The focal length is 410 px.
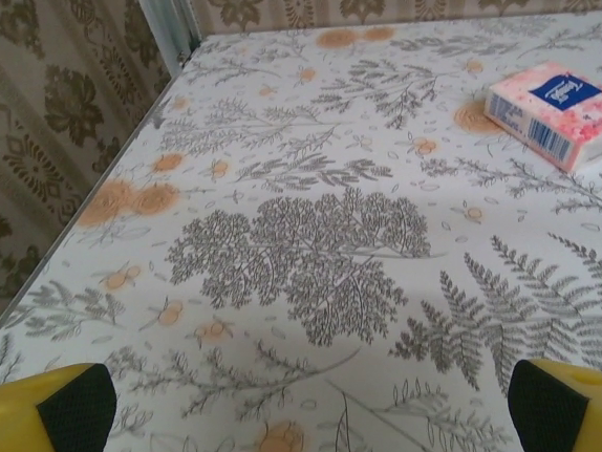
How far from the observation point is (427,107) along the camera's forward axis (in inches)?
12.14

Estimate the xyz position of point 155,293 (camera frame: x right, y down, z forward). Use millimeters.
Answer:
(-84, 39, 236)

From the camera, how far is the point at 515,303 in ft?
0.65

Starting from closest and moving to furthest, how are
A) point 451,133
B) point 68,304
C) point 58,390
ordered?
point 58,390, point 68,304, point 451,133

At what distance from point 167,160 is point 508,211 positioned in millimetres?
242

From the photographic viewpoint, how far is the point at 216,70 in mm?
400

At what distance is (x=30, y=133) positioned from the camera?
0.33 metres

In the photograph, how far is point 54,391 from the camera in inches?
2.96

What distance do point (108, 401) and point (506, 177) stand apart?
24.3 cm

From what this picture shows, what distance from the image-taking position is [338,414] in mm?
177

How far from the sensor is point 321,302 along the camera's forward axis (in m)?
0.21

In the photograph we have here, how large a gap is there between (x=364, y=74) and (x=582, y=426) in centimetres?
32.8

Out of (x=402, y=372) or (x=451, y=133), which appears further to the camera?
(x=451, y=133)

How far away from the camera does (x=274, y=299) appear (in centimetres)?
22.1

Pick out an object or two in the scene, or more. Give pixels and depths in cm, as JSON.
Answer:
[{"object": "pink-and-white packet", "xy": [558, 111], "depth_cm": 24.1}]

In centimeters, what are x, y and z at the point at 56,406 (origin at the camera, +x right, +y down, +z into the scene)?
(-4.5, 3.3, 7.4)

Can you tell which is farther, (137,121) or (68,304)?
(137,121)
